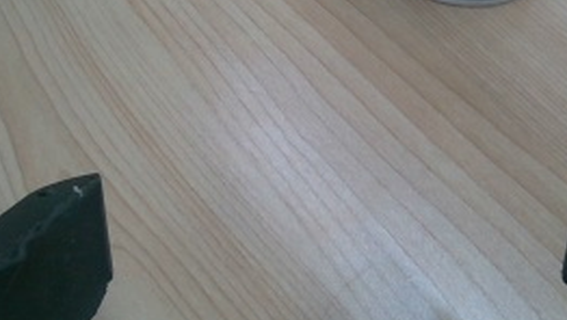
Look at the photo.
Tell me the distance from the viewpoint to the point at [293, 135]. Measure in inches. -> That's 6.6 inches.
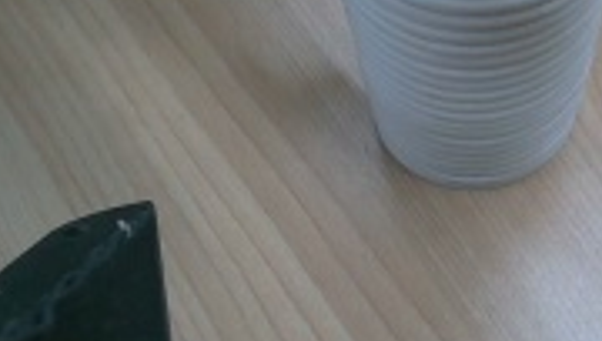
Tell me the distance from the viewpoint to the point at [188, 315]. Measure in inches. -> That's 9.5 inches.
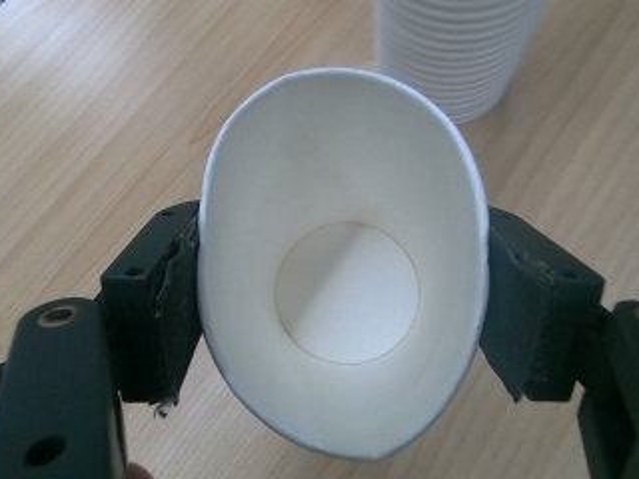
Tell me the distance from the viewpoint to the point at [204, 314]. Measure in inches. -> That's 3.6 inches.
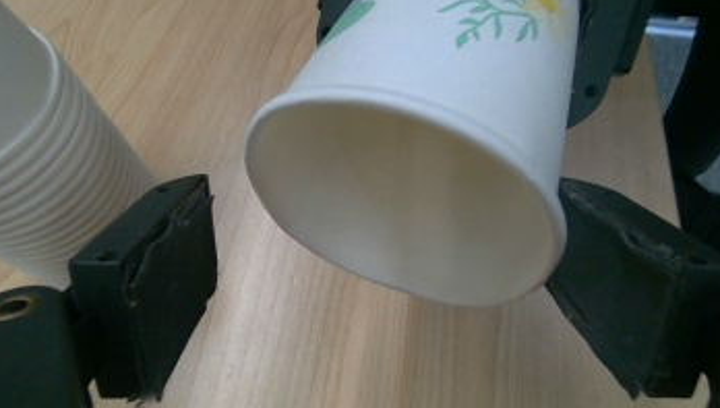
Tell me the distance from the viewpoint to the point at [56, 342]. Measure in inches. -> That's 2.3 inches.
